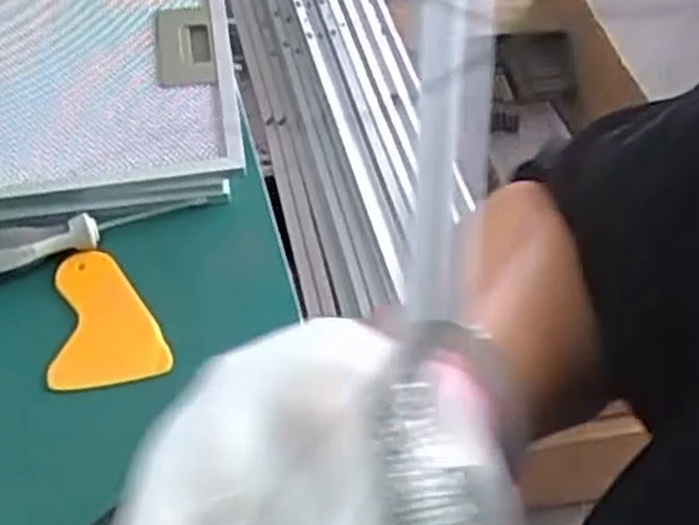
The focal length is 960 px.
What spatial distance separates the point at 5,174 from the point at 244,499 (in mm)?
741

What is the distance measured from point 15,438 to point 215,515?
0.377 m

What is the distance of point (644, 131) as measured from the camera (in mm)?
381

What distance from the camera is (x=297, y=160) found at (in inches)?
36.70

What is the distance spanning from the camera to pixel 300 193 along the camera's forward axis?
0.906 metres

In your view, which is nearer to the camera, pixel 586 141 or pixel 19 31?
pixel 586 141

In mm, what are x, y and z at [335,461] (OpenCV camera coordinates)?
(-3, 38, 184)

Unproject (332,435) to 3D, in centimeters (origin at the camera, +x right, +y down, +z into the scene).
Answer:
(-0.3, 3.3, 18.5)

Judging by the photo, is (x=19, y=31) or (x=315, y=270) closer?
(x=19, y=31)

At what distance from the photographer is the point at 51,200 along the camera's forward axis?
618 mm

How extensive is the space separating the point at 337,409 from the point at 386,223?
2.581 feet

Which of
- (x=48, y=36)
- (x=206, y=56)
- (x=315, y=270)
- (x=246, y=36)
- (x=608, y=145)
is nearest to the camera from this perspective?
(x=608, y=145)

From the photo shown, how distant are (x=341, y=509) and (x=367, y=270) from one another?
69.7 cm

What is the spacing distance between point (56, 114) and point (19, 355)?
330 mm

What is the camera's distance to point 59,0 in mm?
768

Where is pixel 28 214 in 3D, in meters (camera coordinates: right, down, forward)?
(-0.208, -0.031, 0.615)

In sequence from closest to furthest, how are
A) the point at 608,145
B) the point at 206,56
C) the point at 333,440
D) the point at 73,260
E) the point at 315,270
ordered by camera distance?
the point at 333,440 < the point at 608,145 < the point at 73,260 < the point at 206,56 < the point at 315,270

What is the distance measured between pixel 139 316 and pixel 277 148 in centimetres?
39.0

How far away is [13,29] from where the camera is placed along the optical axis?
2.579 feet

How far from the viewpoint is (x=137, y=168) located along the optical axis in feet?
2.863

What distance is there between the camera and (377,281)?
2.881 feet

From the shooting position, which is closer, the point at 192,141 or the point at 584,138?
the point at 584,138

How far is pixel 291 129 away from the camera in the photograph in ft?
3.091
